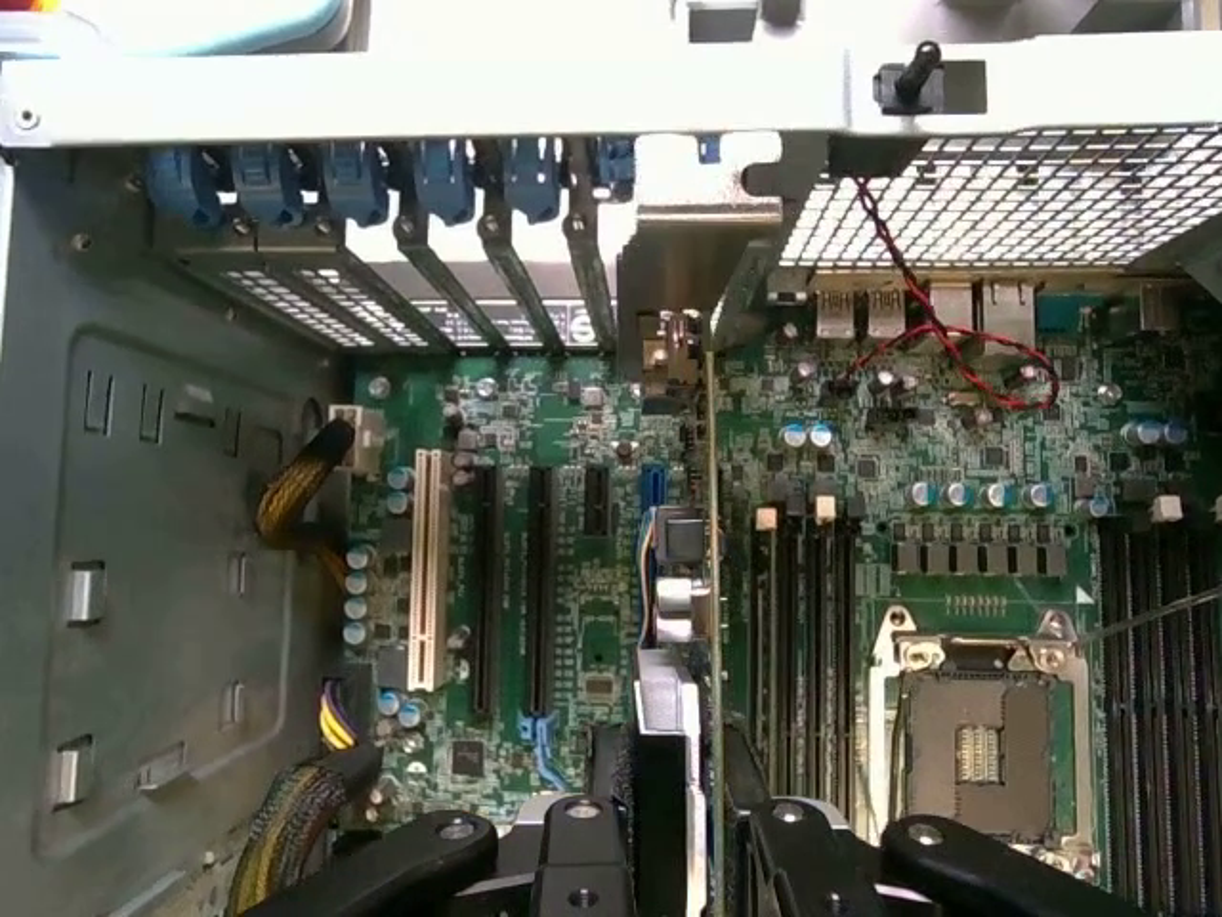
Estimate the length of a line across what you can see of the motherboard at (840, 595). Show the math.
Actual size ≈ 30.2 cm
Edge pixels: (348, 595), (1190, 595)
Apparent size = 1190 - 348 = 842 px
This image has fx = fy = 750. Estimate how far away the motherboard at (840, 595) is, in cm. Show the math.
Distance = focal length * actual size / apparent size = 750 * 30.2 / 842 = 26.9 cm
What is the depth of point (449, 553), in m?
0.282
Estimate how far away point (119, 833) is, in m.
0.176
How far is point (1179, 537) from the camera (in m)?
0.261
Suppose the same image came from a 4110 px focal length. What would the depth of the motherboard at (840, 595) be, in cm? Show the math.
Distance = focal length * actual size / apparent size = 4110 * 30.2 / 842 = 147.4 cm
